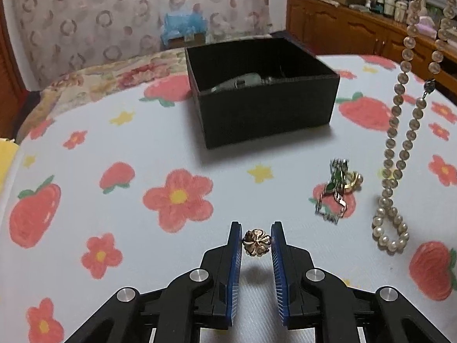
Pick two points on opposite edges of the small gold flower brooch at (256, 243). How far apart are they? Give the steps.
Real size: about 1.6 cm
Endpoints: (256, 228), (256, 256)
Size in the image = 256 - 228 = 28 px
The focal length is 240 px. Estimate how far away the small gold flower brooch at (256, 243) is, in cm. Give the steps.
Distance = focal length * real size / size in the image = 240 * 1.6 / 28 = 13.7 cm
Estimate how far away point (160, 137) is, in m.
0.222
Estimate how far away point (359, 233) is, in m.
0.155
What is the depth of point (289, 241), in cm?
15.2
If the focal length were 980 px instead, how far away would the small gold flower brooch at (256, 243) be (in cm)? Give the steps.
Distance = focal length * real size / size in the image = 980 * 1.6 / 28 = 56.0 cm
